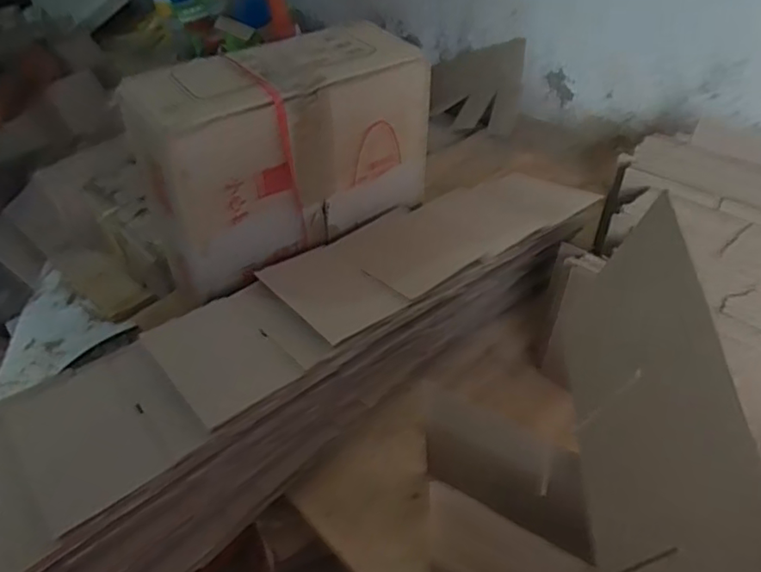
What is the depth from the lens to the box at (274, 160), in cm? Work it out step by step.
Edge pixels: (141, 172), (430, 78)
Physical size across the view ~ 30.6 cm
Size in pixels = sqrt((430 - 141)**2 + (172 - 78)**2) = 304 px
Focal length ~ 600 px
Distance from the camera = focal length * physical size / size in pixels = 600 * 30.6 / 304 = 60.4 cm
